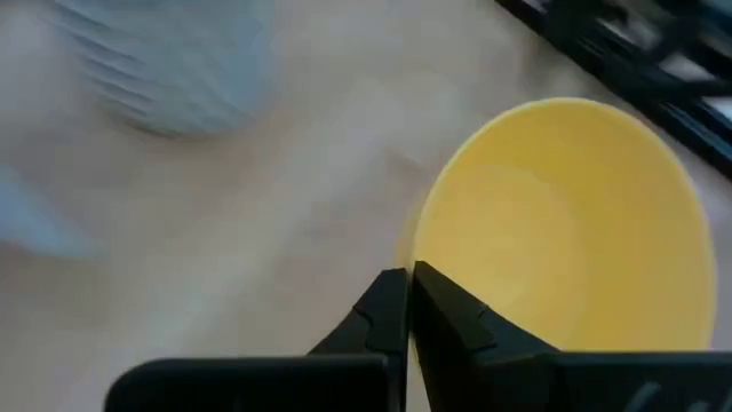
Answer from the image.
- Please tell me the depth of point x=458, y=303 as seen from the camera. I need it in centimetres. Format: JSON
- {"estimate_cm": 7.7}
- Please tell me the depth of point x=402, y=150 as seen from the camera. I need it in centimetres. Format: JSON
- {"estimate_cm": 32.1}
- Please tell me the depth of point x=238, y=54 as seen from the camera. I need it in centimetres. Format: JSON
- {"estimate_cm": 27.4}
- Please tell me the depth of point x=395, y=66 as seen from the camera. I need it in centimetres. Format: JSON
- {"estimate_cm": 35.8}
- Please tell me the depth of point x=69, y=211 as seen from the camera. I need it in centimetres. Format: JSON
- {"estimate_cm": 23.1}
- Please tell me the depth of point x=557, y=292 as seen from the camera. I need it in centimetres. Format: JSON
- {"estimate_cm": 15.6}
